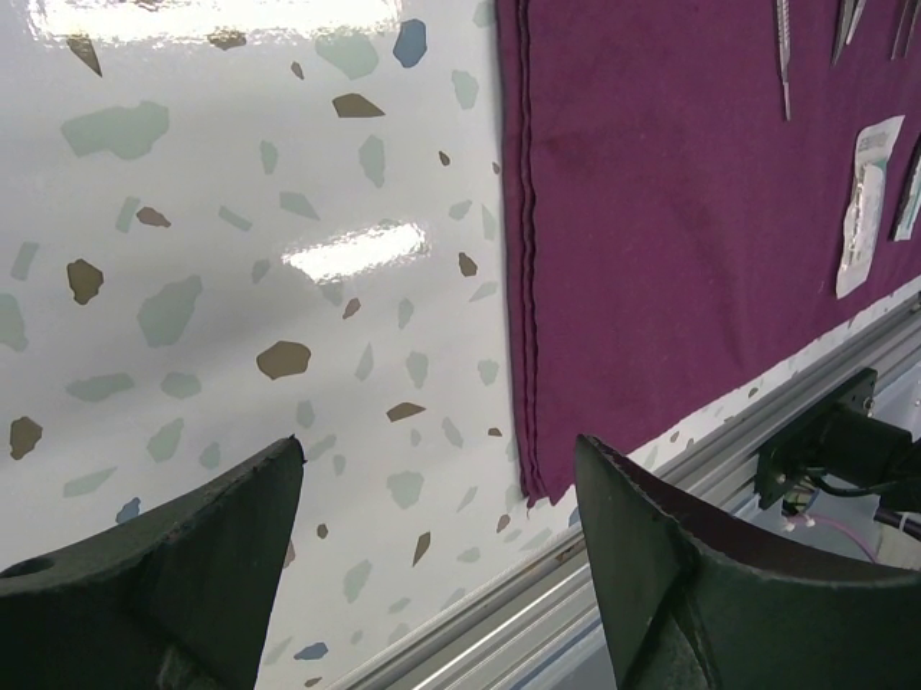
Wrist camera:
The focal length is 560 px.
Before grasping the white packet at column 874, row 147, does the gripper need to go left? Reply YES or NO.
NO

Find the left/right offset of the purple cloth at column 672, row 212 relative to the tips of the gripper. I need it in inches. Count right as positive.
4.6

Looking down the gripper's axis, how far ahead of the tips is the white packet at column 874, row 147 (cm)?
30.4

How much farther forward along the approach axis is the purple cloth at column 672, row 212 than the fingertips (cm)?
16.8

